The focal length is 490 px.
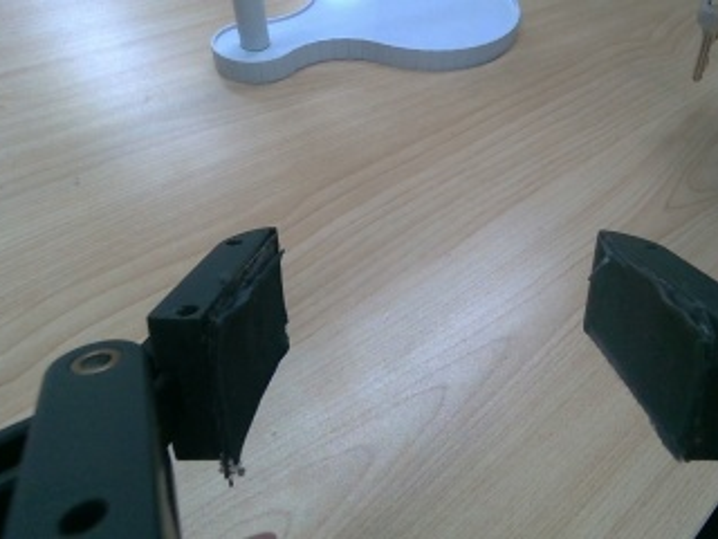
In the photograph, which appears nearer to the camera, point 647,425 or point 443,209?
point 647,425

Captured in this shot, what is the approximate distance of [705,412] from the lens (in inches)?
2.91

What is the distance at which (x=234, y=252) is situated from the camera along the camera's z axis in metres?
0.096

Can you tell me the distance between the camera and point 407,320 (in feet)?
0.730

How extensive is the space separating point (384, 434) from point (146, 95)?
0.265 metres

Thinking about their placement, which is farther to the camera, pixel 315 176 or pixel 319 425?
pixel 315 176

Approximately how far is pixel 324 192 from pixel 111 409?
21.6 centimetres

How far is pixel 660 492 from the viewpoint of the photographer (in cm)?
17.5

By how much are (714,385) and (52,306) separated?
0.245m

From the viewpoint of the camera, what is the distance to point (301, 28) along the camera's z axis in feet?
1.159

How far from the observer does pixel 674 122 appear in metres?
0.320

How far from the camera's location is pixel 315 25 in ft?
1.171

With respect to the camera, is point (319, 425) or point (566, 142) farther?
point (566, 142)

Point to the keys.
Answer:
(705, 43)

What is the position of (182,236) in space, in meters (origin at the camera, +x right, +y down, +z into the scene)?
(-0.087, -0.016, 0.252)

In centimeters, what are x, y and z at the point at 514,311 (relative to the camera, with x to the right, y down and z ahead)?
(7.4, 2.0, 22.5)

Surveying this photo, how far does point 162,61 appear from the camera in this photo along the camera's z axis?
1.146 feet

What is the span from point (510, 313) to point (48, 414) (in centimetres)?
19.4
